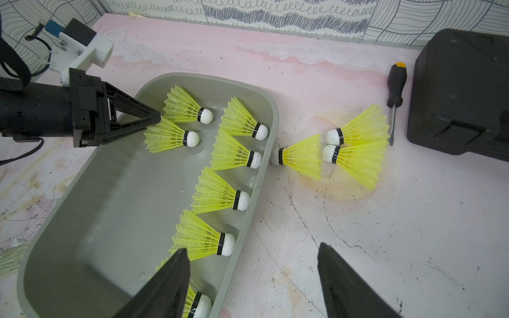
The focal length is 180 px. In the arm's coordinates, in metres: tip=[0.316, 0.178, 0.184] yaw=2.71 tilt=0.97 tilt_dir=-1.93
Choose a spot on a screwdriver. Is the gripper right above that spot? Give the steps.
Screwdriver: pixel (396, 82)
Going straight down, the gripper lands at: (264, 259)
Gap right in the picture ≈ 0.236 m
Gap up in the picture ≈ 0.254 m
Picture right, in the arm's axes = (cos(yaw), sin(yaw)) = (cos(2.71), sin(2.71)) = (-0.908, 0.418)
Picture up, in the arm's axes = (-sin(yaw), cos(yaw)) = (-0.418, -0.908)
Move = gap right * picture right + gap up * picture up = 0.236 * (-0.908, 0.418) + 0.254 * (-0.418, -0.908) = (-0.320, -0.132) m
Goal = tip + move = (0.316, 0.178) + (-0.320, -0.132) = (-0.004, 0.046) m
Distance to move = sqrt((-0.320)^2 + (-0.132)^2) = 0.346 m
Lined up (within 0.02 m)? 0.346 >= 0.02, so no
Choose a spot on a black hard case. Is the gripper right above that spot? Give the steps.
Black hard case: pixel (463, 91)
Going straight down, the gripper lands at: (264, 259)
Gap right in the picture ≈ 0.271 m
Gap up in the picture ≈ 0.186 m
Picture right, in the arm's axes = (cos(yaw), sin(yaw)) = (cos(2.71), sin(2.71)) = (-0.908, 0.418)
Picture up, in the arm's axes = (-sin(yaw), cos(yaw)) = (-0.418, -0.908)
Move = gap right * picture right + gap up * picture up = 0.271 * (-0.908, 0.418) + 0.186 * (-0.418, -0.908) = (-0.324, -0.056) m
Goal = tip + move = (0.316, 0.178) + (-0.324, -0.056) = (-0.008, 0.122) m
Distance to move = sqrt((-0.324)^2 + (-0.056)^2) = 0.329 m
Lined up (within 0.02 m)? 0.329 >= 0.02, so no
